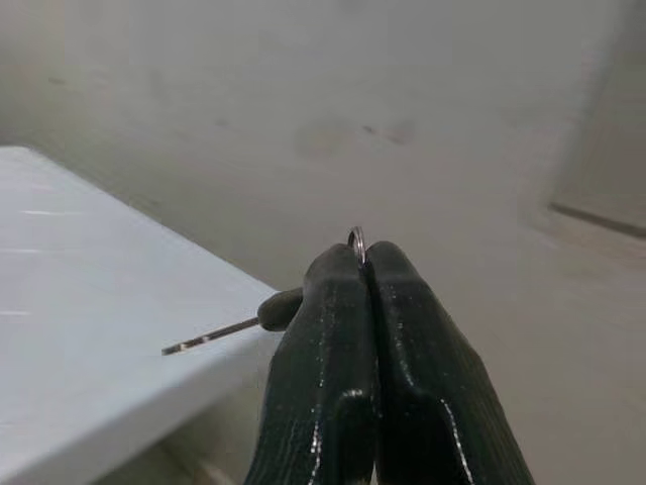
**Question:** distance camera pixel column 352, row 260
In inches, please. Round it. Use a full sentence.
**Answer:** The picture puts pixel column 352, row 260 at a depth of 3 inches.

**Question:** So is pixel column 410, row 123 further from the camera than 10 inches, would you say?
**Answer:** yes

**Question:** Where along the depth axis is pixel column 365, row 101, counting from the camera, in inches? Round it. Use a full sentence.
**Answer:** Relative to the camera, pixel column 365, row 101 sits at a depth of 17 inches.

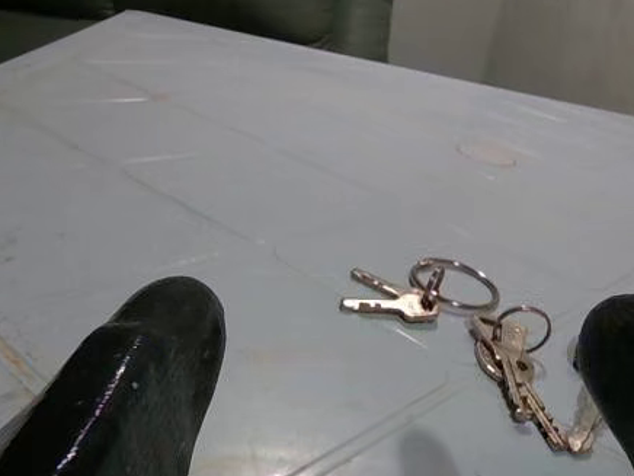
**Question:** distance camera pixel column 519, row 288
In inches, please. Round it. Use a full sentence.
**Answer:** The picture puts pixel column 519, row 288 at a depth of 11 inches.

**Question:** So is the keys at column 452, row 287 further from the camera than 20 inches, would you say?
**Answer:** no

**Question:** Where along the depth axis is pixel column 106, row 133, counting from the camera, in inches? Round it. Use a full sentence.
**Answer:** Relative to the camera, pixel column 106, row 133 sits at a depth of 14 inches.

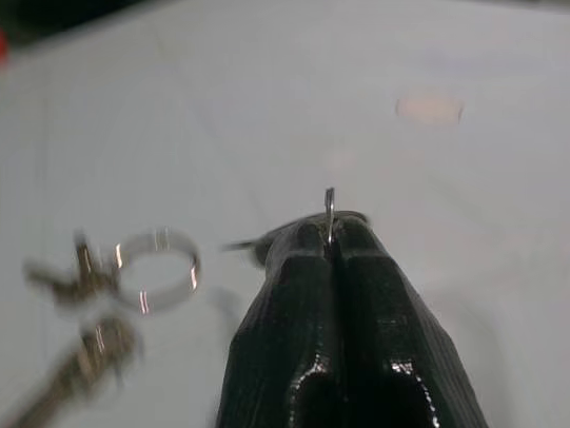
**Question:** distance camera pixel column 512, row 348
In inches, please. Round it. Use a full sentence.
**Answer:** The picture puts pixel column 512, row 348 at a depth of 7 inches.

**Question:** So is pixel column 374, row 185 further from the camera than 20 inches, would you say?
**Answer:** no

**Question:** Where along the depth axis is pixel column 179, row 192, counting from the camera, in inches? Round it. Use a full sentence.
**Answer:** Relative to the camera, pixel column 179, row 192 sits at a depth of 10 inches.

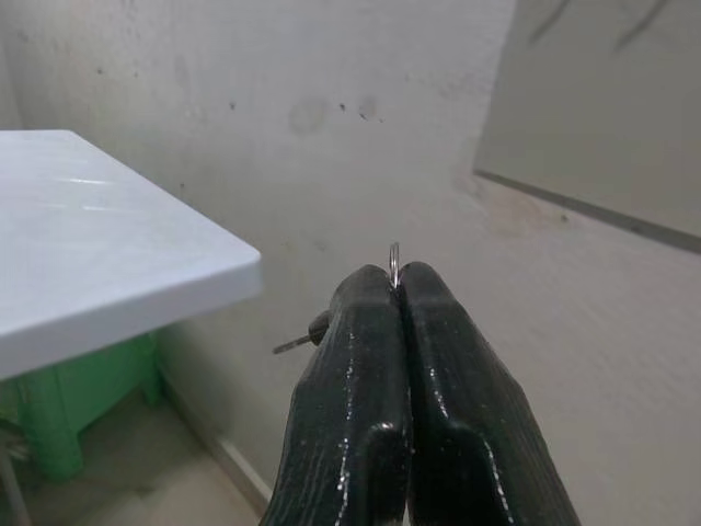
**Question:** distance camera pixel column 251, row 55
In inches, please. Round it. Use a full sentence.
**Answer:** The picture puts pixel column 251, row 55 at a depth of 25 inches.

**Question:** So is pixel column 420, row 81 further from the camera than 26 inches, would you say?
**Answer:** no

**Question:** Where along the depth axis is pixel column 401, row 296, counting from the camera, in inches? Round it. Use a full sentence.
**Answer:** Relative to the camera, pixel column 401, row 296 sits at a depth of 3 inches.

